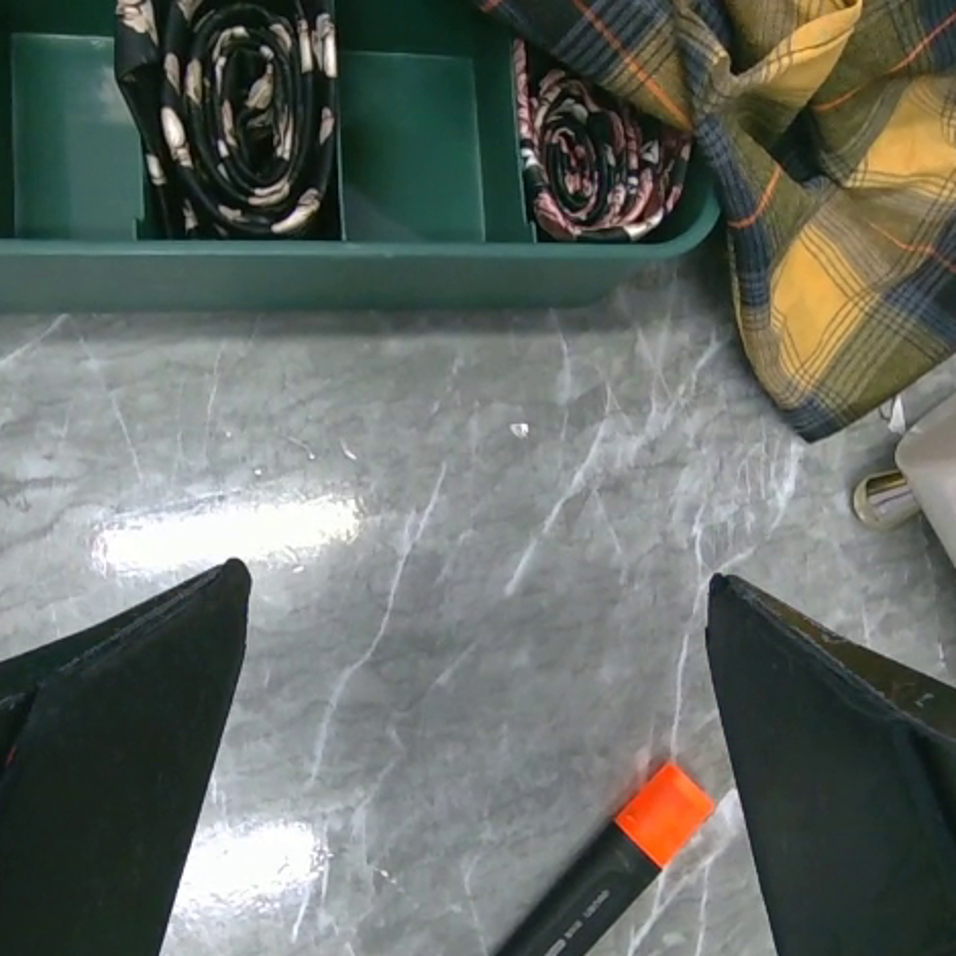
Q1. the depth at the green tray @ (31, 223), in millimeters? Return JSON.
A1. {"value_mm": 293}

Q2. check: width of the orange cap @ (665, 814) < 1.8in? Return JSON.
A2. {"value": true}

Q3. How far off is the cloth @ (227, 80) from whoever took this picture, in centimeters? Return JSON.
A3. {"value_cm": 27.5}

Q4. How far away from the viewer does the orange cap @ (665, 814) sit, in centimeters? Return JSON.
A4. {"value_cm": 30.9}

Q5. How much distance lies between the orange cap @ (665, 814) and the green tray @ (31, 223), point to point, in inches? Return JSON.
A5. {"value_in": 12.9}

